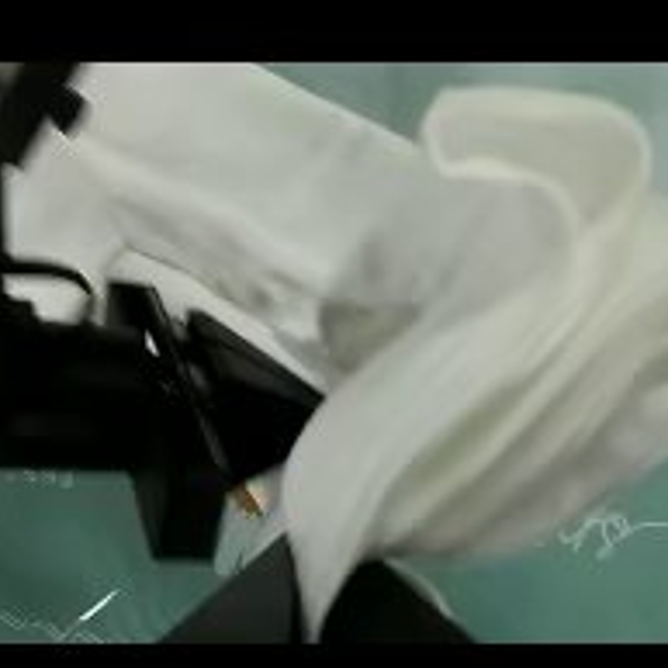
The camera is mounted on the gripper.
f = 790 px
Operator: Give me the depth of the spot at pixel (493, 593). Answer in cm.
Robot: The spot at pixel (493, 593) sits about 39.7 cm away.
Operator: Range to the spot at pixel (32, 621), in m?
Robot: I'd say 0.512 m.
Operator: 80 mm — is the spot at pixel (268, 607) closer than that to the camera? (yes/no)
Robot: no
